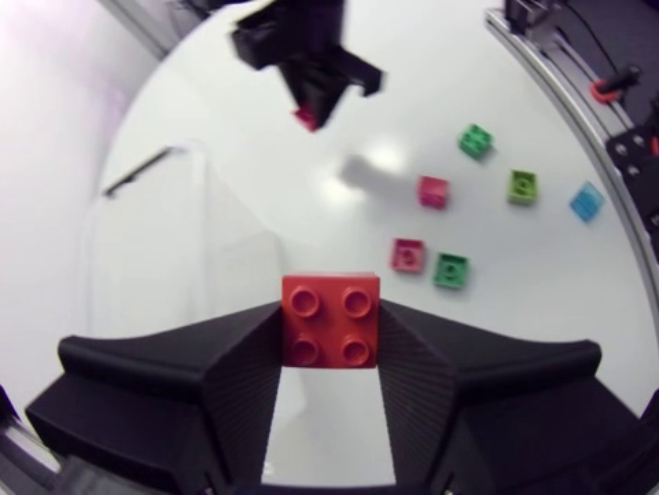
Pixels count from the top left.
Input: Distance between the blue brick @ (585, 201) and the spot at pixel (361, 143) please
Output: Straight line: 29.0 cm.
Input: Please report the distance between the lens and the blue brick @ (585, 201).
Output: Depth: 26.0 cm.
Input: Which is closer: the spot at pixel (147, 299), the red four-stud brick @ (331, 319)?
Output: The closer one is the red four-stud brick @ (331, 319).
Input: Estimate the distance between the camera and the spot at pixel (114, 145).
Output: The camera is 63.0 cm from the spot at pixel (114, 145).
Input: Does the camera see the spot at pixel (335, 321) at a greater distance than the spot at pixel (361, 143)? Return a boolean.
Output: False
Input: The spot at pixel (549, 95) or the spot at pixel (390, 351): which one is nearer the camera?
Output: I'd say the spot at pixel (390, 351).
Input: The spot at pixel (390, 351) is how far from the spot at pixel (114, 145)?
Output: They're about 84.0 cm apart.
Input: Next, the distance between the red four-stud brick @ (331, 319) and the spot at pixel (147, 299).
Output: ~31.2 cm
